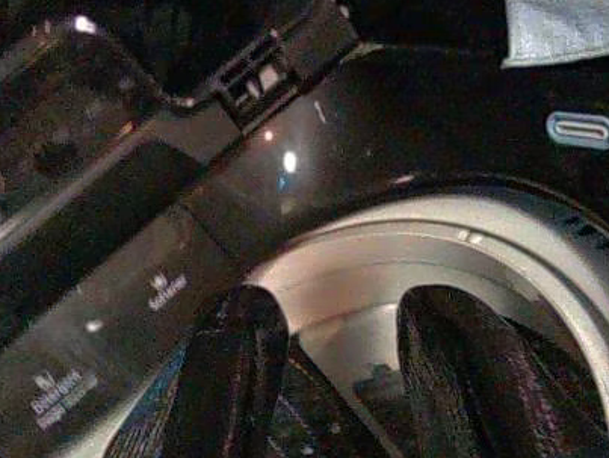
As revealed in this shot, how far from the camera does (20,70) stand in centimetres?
34.6

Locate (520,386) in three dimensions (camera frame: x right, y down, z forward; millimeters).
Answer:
(24, 18, 68)

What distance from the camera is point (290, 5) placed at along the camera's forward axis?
0.37 m

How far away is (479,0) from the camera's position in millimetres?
323

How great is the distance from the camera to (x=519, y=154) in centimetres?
34.9

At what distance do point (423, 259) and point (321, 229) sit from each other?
81 millimetres

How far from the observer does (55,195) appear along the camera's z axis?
0.38m

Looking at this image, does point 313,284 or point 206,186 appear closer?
point 206,186

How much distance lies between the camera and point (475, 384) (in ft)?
0.23

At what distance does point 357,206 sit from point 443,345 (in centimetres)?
36.3

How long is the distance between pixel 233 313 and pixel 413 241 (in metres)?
0.37

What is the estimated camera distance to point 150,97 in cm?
37.4

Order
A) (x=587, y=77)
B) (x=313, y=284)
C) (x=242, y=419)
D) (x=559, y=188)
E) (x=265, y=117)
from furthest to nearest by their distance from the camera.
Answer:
(x=313, y=284)
(x=265, y=117)
(x=559, y=188)
(x=587, y=77)
(x=242, y=419)

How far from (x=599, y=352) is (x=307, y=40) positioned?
0.801 ft

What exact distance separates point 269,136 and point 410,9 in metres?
0.12

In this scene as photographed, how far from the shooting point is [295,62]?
0.39 m

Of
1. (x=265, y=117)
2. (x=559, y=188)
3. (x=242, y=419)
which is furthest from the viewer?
(x=265, y=117)

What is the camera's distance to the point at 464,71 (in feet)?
1.16

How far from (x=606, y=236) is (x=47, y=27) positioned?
323 millimetres

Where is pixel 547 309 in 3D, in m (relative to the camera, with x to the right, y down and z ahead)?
(0.155, 0.052, 0.390)

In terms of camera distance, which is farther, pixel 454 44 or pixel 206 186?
pixel 206 186

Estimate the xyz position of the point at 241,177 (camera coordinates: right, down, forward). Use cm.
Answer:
(-4.3, -3.4, 42.4)
